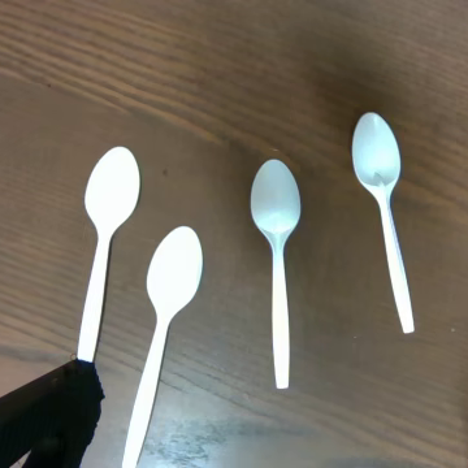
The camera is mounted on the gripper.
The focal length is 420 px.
For alignment with the white plastic utensil near [273, 196], the direction of travel is left.
Ignoring sideways offset, the white plastic utensil near [273, 196] is ahead of the fingertips along the tool axis by twenty-three centimetres.
